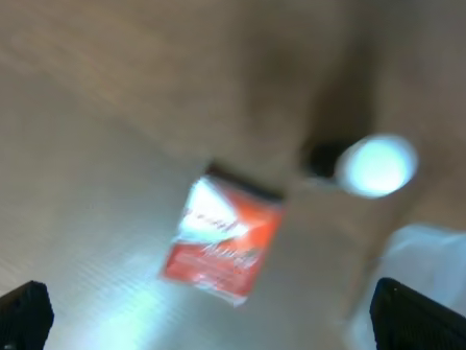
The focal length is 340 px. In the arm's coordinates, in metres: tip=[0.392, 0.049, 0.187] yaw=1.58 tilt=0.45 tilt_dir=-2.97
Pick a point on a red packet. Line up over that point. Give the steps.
Red packet: at (231, 218)
Spot straight below the gripper: (217, 220)
Error right in the picture ≈ 0.010 m
Error up in the picture ≈ 0.002 m
Picture right, in the arm's axes = (cos(yaw), sin(yaw)) = (cos(1.58), sin(1.58)) = (-0.009, 1.000)
Picture up, in the arm's axes = (-sin(yaw), cos(yaw)) = (-1.000, -0.009)
Move = error right * picture right + error up * picture up = 0.010 * (-0.009, 1.000) + 0.002 * (-1.000, -0.009) = (-0.002, 0.010) m
Goal = tip + move = (0.392, 0.049) + (-0.002, 0.010) = (0.390, 0.059) m
Length of the move = sqrt((-0.002)^2 + 0.010^2) = 0.010 m
Lined up already (within 0.02 m)? 0.010 < 0.02, so yes
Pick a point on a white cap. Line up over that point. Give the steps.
White cap: at (377, 163)
Spot straight below the gripper: (217, 220)
Error right in the picture ≈ 0.082 m
Error up in the picture ≈ 0.041 m
Picture right, in the arm's axes = (cos(yaw), sin(yaw)) = (cos(1.58), sin(1.58)) = (-0.009, 1.000)
Picture up, in the arm's axes = (-sin(yaw), cos(yaw)) = (-1.000, -0.009)
Move = error right * picture right + error up * picture up = 0.082 * (-0.009, 1.000) + 0.041 * (-1.000, -0.009) = (-0.042, 0.082) m
Goal = tip + move = (0.392, 0.049) + (-0.042, 0.082) = (0.350, 0.131) m
Length of the move = sqrt((-0.042)^2 + 0.082^2) = 0.092 m
Lined up already (within 0.02 m)? 0.092 >= 0.02, so no
